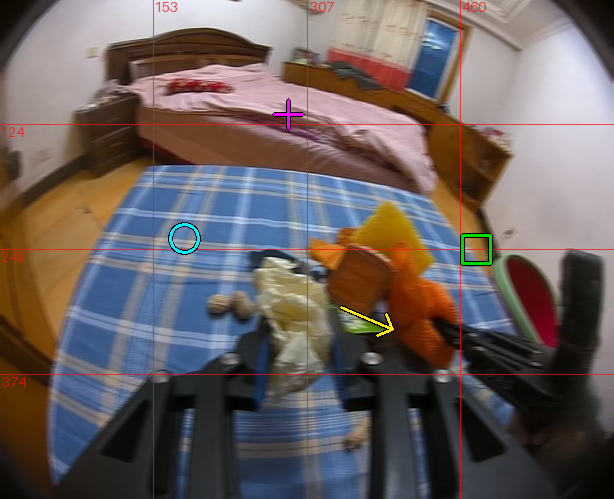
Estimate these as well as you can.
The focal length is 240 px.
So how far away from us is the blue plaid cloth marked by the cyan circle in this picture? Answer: 23.5 cm
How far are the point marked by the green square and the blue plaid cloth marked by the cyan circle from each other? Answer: 199.3 cm
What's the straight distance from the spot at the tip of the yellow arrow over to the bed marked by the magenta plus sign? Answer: 96.6 cm
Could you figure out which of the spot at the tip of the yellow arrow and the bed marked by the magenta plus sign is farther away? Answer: The bed marked by the magenta plus sign
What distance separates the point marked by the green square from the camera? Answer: 153.0 cm
